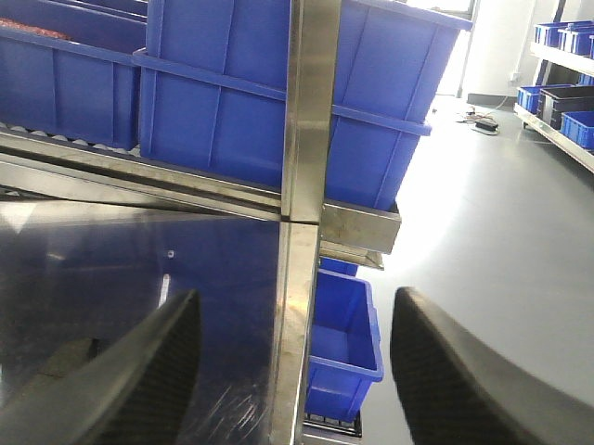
Query: Let me know the depth of point column 120, row 91.
Result: I'd estimate 791 mm.
Query: Between point column 36, row 220 and point column 477, row 234, which is nearer the lens?
Result: Point column 36, row 220 is closer.
Query: Point column 443, row 294 is it farther from camera than point column 33, row 394?
Result: Yes.
Query: From the camera's viewpoint, is point column 113, row 31 closer in than point column 235, row 301?
Result: No.
Query: Could you work out the distance between point column 120, row 91 and point column 477, row 234?
Result: Close to 2270 mm.
Query: What is the distance between point column 443, row 294 and point column 36, row 220, measured point to point?
Result: Around 1807 mm.
